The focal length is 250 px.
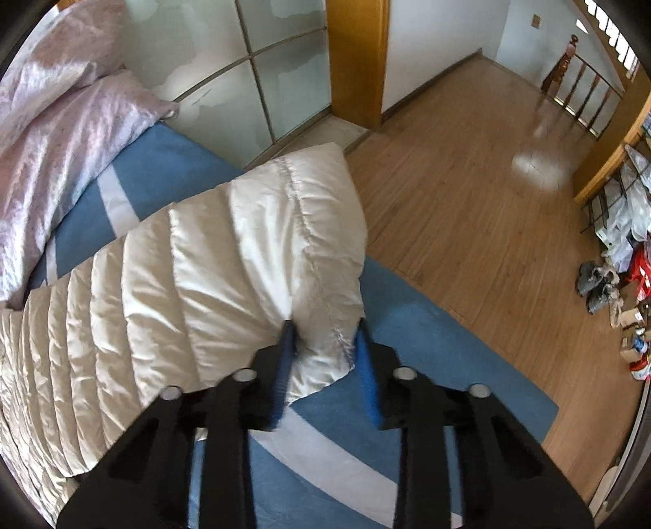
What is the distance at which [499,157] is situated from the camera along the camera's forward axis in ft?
3.379

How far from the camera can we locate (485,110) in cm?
124.4

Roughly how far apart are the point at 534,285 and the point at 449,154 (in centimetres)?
73.7

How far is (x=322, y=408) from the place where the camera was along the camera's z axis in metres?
0.096

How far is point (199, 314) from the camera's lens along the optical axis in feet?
0.362

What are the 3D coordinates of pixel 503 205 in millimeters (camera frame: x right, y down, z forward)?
(826, -291, 913)

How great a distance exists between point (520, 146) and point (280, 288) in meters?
1.761

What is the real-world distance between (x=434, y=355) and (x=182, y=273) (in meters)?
0.131

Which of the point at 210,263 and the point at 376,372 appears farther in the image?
the point at 210,263

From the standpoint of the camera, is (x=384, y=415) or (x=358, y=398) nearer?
(x=384, y=415)

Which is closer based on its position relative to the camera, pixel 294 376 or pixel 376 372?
pixel 376 372

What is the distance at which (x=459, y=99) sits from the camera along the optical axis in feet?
4.148

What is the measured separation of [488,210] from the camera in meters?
0.907

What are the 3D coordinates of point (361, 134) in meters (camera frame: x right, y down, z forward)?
(0.187, -0.672, 1.117)

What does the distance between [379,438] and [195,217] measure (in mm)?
142

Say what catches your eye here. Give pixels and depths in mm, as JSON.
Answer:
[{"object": "jacket sleeve", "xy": [243, 252], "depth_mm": 119}]

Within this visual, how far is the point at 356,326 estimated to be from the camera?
0.101 metres

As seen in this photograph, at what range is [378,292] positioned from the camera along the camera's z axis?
116mm
